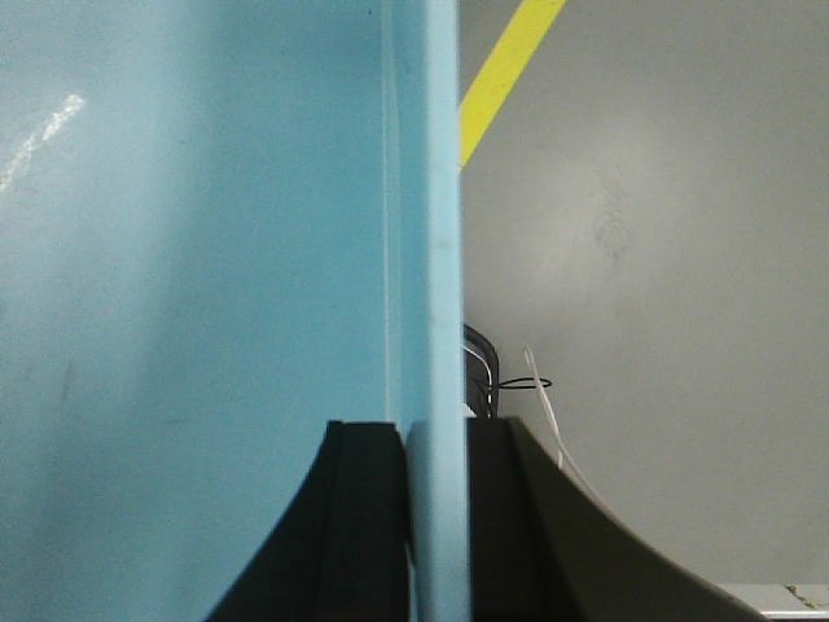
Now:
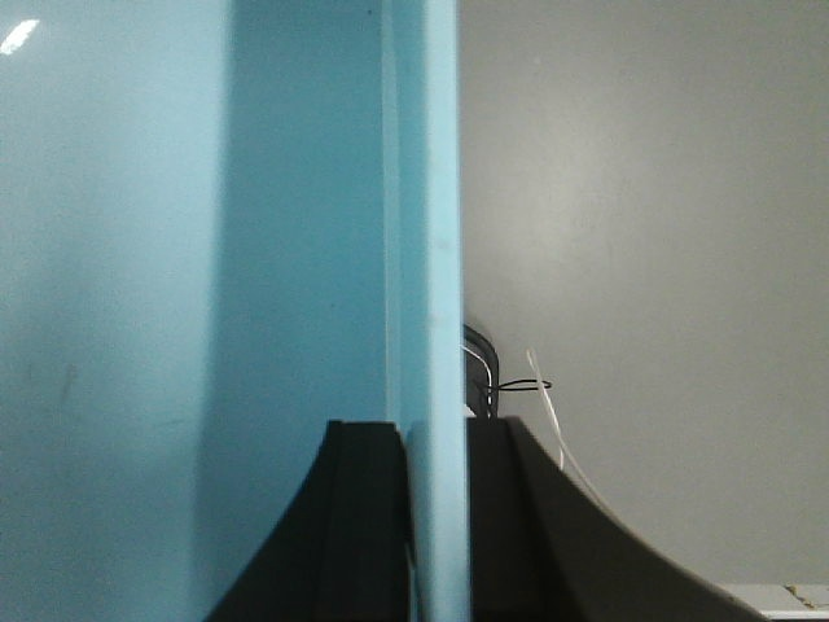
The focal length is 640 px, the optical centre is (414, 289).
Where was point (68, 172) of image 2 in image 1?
[71, 180]
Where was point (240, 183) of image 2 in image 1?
[242, 190]
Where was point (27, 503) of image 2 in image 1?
[32, 508]
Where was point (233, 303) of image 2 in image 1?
[236, 310]
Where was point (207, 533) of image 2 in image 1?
[211, 537]
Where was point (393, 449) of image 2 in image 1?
on the gripper
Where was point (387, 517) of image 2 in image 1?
on the gripper
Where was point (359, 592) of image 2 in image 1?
on the gripper
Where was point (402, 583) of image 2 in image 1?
on the gripper
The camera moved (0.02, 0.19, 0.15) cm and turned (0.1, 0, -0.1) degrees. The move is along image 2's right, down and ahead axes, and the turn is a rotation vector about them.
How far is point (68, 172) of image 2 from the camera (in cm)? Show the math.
Match in image 1: (71, 180)
Lens distortion: small
With the camera's turn undone = (71, 180) rotated by (-0.1, 0, 0.1) degrees = (71, 181)
Disparity in y = 181 - 172 = 9 px, too small to triangulate
Estimated depth: about 18.6 cm
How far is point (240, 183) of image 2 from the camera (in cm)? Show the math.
Match in image 1: (242, 190)
Lens distortion: small
With the camera's turn undone = (242, 190) rotated by (-0.1, 0, 0.1) degrees = (242, 191)
Disparity in y = 191 - 183 = 8 px, too small to triangulate
Estimated depth: about 18.3 cm
